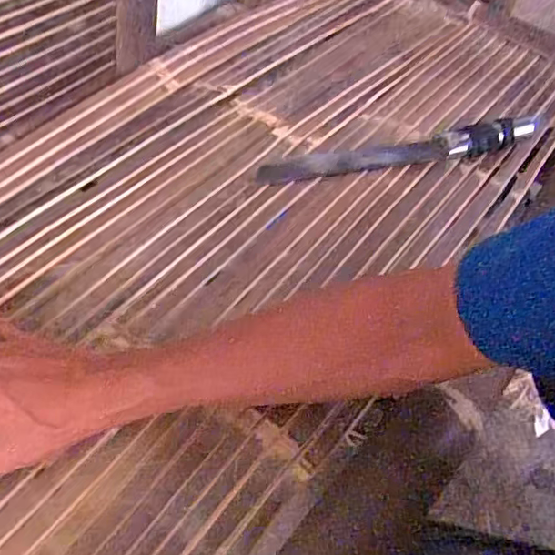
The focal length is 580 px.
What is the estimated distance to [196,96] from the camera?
2.346ft

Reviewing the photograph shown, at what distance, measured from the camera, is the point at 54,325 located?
1.596 ft

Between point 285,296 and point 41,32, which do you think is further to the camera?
point 41,32

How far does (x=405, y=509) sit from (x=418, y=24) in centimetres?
73.0

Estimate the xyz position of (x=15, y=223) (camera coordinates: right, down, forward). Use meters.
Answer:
(-0.248, -0.051, 0.554)

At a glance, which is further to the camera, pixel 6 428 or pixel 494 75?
pixel 494 75

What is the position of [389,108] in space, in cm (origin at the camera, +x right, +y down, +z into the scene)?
(14.2, -21.3, 73.6)

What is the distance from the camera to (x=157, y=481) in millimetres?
411

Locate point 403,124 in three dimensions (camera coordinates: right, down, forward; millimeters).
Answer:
(153, -186, 710)

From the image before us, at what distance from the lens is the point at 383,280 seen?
55.6 centimetres

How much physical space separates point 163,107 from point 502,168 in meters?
0.399

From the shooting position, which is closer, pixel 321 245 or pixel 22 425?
pixel 22 425

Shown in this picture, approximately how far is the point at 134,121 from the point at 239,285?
260mm

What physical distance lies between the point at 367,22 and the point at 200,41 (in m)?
0.270

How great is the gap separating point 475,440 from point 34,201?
1.505ft

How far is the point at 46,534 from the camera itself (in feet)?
1.280

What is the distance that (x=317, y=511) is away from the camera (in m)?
0.422

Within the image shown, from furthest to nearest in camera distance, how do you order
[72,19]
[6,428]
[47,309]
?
[72,19] > [47,309] > [6,428]

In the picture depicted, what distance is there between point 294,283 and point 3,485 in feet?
0.924

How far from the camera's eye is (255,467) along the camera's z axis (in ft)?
1.376

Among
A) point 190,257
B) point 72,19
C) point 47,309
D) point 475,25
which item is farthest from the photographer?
point 475,25

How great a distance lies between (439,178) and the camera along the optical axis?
64.9 cm

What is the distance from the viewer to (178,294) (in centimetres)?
52.4
